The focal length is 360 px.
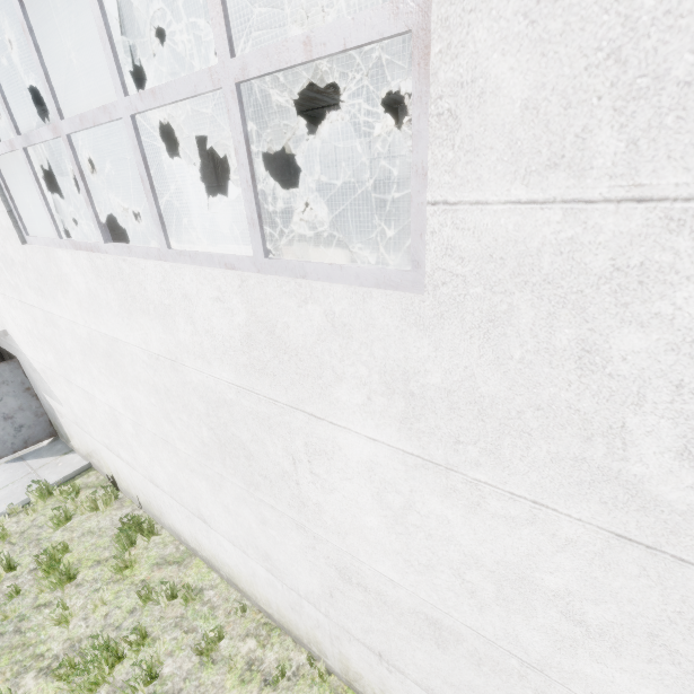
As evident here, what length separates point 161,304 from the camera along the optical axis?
314 cm

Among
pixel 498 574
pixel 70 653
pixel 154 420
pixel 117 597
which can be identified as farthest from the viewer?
pixel 117 597

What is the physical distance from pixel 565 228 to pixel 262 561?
14.9ft

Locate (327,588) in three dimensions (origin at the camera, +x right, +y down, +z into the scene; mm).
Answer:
(-189, 2350, 3495)

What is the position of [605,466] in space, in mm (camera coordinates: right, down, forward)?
(1068, 495, 1492)

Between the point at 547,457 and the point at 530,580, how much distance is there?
0.86 metres

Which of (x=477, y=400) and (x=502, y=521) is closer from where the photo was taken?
(x=477, y=400)

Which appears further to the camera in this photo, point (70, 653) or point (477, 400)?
point (70, 653)

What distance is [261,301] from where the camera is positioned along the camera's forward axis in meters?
2.35

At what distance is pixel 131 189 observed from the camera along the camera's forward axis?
45.5 feet

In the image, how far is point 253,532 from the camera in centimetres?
403

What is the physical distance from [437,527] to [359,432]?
751mm

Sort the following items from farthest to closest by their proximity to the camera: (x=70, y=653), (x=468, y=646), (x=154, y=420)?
1. (x=70, y=653)
2. (x=154, y=420)
3. (x=468, y=646)

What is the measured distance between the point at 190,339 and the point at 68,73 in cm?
1211

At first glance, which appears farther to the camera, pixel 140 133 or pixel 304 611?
pixel 304 611

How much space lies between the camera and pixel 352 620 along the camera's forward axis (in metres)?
3.46

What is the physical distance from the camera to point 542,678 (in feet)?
7.31

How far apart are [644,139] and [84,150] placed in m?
16.3

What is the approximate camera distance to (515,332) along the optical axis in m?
1.49

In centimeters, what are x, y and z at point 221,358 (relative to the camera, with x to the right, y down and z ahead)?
(-102, 9, 292)

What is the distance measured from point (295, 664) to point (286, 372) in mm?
4268

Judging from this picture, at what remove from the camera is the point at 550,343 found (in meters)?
1.43

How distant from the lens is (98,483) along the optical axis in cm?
750
